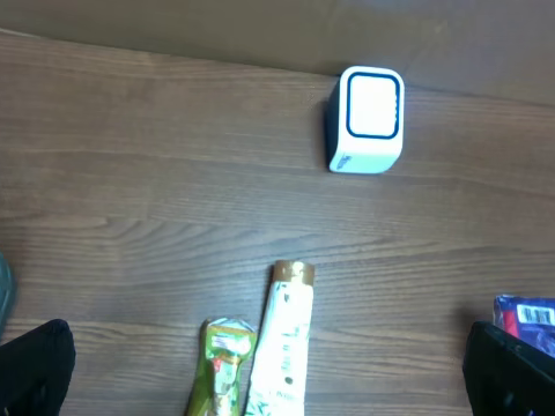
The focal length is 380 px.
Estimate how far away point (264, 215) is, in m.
0.498
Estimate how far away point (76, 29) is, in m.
0.519
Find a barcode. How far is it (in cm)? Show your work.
Location: (538, 316)
Opposite edges: (517, 313), (554, 316)
Size in pixels = sqrt((554 - 517)^2 + (316 - 313)^2) = 37 px
True size: about 3.9 cm
Distance = focal length * true size / size in pixels = 380 * 3.9 / 37 = 40.1 cm
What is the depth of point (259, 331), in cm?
45.1
